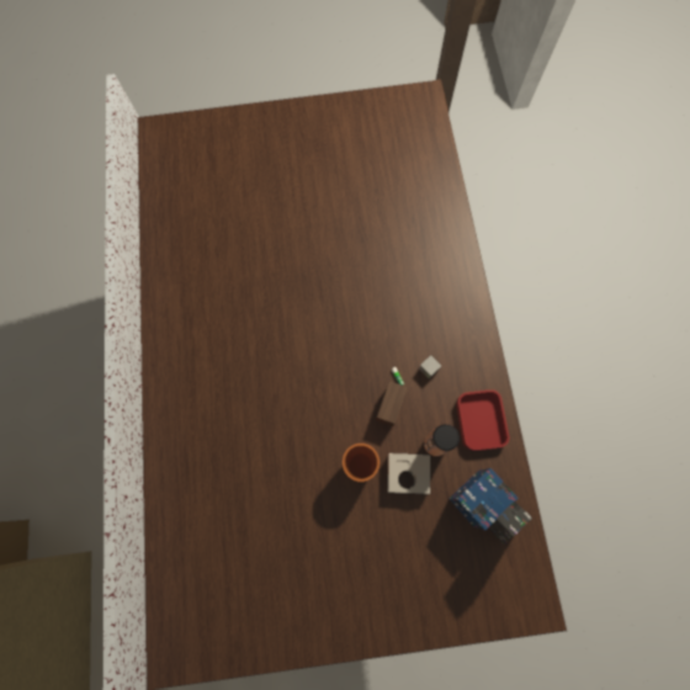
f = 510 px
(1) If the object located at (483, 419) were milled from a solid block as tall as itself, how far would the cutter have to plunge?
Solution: approx. 2.2 centimeters
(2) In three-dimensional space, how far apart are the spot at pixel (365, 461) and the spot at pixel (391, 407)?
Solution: approx. 13.4 centimeters
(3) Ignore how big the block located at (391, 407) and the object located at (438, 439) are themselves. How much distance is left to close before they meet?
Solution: approx. 7.4 centimeters
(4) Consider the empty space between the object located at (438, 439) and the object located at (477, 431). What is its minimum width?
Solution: approx. 3.3 centimeters
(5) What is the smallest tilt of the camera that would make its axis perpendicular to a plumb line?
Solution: approx. 73 deg
